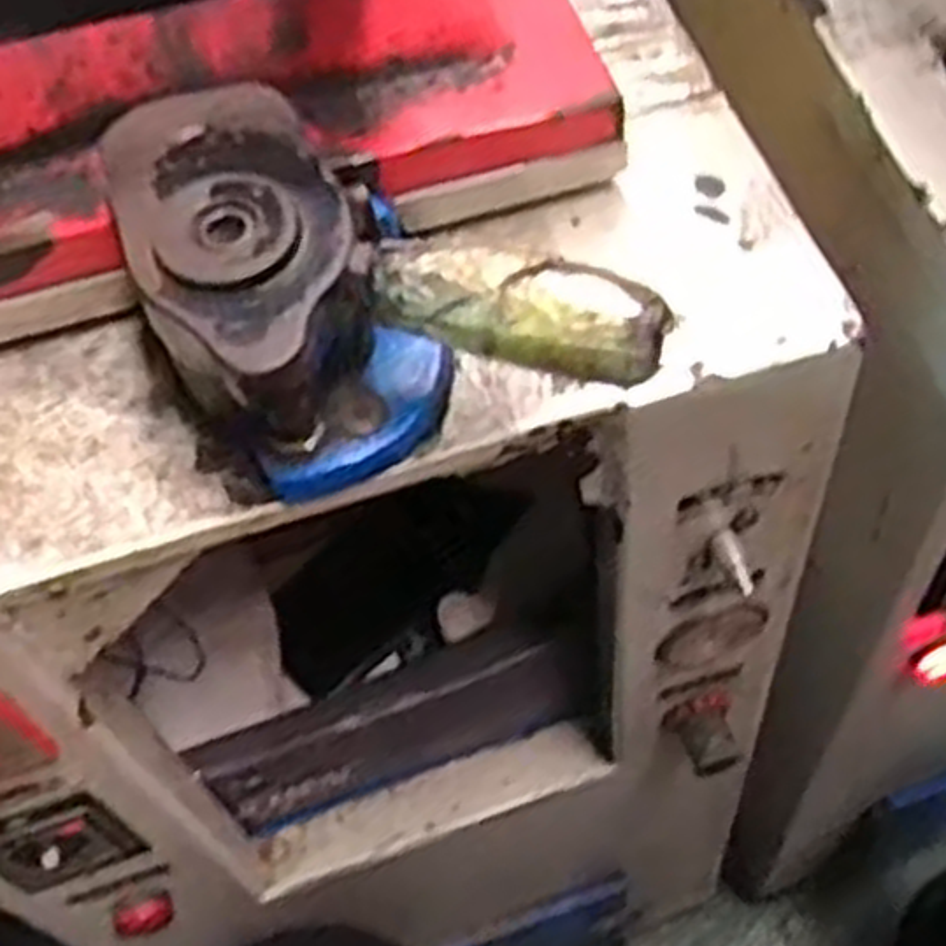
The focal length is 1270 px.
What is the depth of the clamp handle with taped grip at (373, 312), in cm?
39.8
